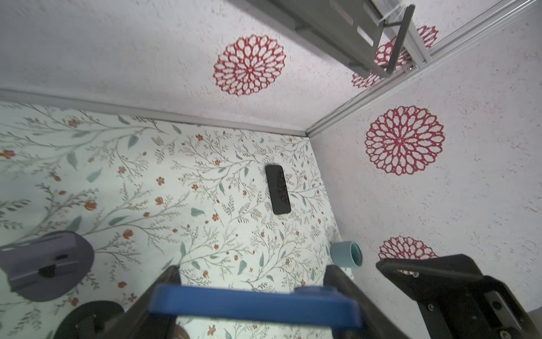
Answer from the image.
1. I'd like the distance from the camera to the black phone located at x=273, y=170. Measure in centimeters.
58.9
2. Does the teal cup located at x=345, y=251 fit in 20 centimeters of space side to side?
yes
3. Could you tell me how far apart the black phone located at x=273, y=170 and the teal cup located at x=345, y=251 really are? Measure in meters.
0.330
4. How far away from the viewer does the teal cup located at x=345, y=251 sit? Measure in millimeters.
596
